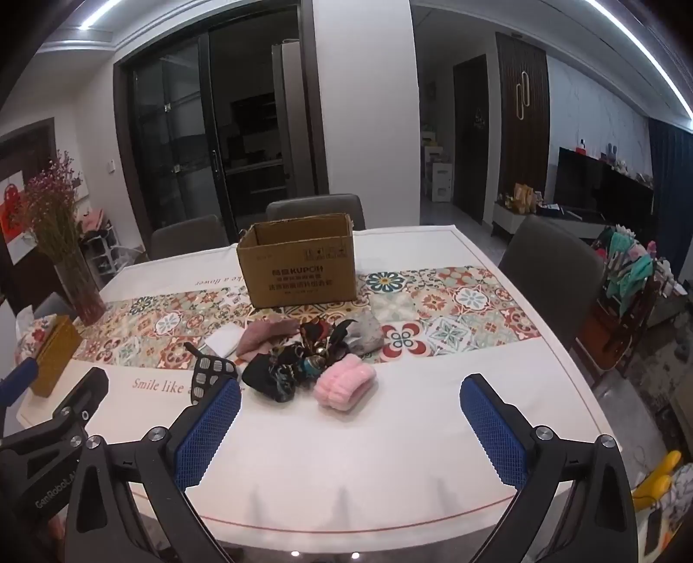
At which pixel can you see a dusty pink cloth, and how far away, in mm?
(264, 336), 453 mm

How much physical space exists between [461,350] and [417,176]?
1434 millimetres

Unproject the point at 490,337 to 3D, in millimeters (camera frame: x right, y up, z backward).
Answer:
(263, -73, -452)

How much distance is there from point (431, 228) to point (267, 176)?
313.3 cm

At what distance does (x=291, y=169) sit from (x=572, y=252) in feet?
5.79

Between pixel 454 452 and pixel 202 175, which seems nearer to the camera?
pixel 454 452

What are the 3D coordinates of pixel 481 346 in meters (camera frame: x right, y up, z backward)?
(0.235, -0.087, -0.436)

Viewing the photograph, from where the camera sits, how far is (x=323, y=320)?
0.48 m

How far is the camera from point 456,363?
413mm

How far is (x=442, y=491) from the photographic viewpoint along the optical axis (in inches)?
9.73

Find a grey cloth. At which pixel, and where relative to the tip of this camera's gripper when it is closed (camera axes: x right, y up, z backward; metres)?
[366, 336], offset (0.026, -0.028, -0.323)

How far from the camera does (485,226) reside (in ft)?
8.89

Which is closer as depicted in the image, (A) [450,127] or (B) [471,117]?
(B) [471,117]

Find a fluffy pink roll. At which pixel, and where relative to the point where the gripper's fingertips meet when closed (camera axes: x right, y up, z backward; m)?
(344, 383), offset (-0.009, -0.078, -0.216)

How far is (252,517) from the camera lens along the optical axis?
22.7cm

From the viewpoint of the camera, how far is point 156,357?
0.46 meters

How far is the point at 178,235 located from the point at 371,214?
3.909 feet

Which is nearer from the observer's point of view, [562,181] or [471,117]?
[562,181]

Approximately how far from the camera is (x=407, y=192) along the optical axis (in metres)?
1.61

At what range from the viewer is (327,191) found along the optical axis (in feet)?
5.24
